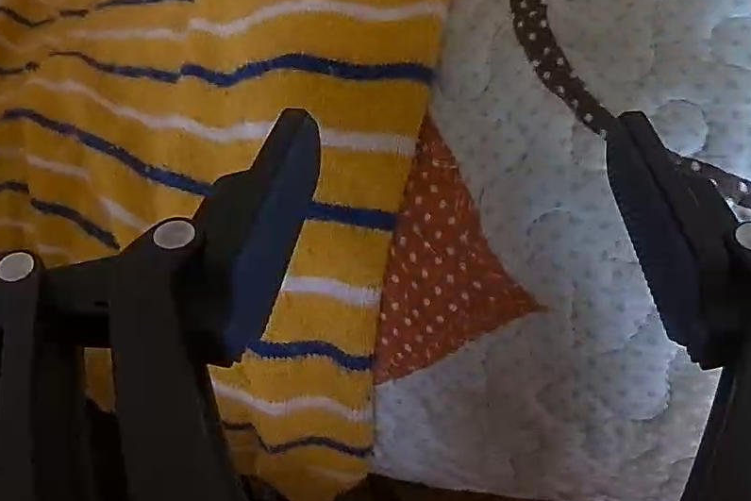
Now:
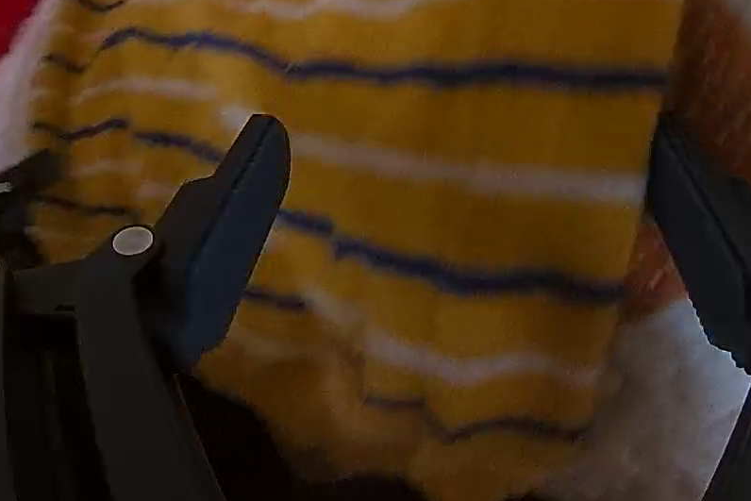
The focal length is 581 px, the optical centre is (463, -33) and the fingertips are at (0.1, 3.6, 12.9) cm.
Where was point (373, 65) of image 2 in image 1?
[203, 180]
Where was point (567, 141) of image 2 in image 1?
[331, 258]
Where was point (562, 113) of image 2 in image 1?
[329, 237]
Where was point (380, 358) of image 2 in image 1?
[221, 392]
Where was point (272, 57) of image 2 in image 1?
[134, 159]
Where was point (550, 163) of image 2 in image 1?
[319, 274]
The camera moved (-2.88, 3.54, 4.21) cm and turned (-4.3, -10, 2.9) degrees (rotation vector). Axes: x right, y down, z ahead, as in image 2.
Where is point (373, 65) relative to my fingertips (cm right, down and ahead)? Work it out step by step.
In image 1: (203, 180)
Lens distortion: too large to triangulate
Depth ~ 14.3 cm
Right of the camera = (x - centre x) * depth / focal length = (373 - 463) * 14.3 / 581 = -2.2 cm
Down from the camera = (y - centre y) * depth / focal length = (65 - (-33)) * 14.3 / 581 = 2.4 cm
Offset = (right, down, depth) - fingertips = (-2.2, 2.4, 14.3) - (0.1, 3.6, 12.9) = (-2.3, -1.2, 1.4) cm
Is that point where the fingertips would close? no
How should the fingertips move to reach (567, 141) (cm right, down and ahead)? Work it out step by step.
In image 1: (331, 258)
Lens distortion: too large to triangulate
Depth ~ 11.2 cm
Right of the camera ~ 2.1 cm
Down from the camera ~ 3.5 cm
Offset = (right, down, depth) - fingertips = (2.1, 3.5, 11.2) - (0.1, 3.6, 12.9) = (2.0, -0.1, -1.7) cm
Is that point where the fingertips would close? yes
